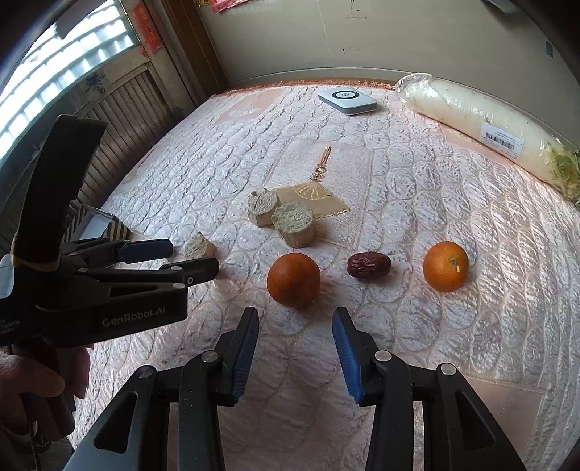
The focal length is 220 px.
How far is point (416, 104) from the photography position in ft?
0.707

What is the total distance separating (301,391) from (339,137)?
259 mm

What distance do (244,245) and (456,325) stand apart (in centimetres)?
17.3

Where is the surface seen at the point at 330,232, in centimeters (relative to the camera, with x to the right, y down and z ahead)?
(3.1, -1.9, 17.1)

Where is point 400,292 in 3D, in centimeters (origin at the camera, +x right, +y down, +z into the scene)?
(7.2, 2.3, 13.6)

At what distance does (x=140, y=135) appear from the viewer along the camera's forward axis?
44.9 cm

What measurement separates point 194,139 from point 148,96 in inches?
13.73

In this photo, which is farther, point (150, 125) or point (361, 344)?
point (150, 125)

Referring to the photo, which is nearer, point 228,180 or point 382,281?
point 382,281

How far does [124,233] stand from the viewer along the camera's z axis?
0.233 meters

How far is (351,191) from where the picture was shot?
18.9cm

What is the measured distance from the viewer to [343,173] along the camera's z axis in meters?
0.203

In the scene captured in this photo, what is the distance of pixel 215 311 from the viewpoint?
159 millimetres

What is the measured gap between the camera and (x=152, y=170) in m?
0.321

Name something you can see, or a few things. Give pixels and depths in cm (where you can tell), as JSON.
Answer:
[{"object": "orange", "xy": [293, 280], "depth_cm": 12.6}, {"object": "red date", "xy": [368, 265], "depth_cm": 13.5}, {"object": "wooden slatted wall", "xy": [120, 108]}]

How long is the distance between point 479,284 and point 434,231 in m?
0.056

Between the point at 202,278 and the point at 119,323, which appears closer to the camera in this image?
the point at 119,323

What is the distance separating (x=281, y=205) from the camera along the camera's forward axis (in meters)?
0.186
